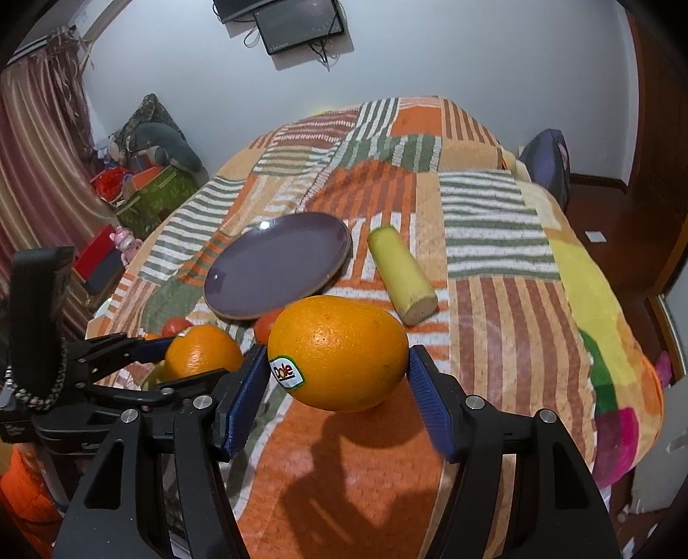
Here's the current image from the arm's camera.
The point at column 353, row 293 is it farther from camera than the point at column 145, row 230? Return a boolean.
False

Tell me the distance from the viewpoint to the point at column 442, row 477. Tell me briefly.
Depth: 4.7 inches.

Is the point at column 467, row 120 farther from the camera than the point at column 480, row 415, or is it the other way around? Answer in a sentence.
The point at column 467, row 120 is farther.

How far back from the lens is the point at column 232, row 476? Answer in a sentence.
The depth is 5.3 inches.

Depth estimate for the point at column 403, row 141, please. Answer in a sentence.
It's about 18.0 inches away.

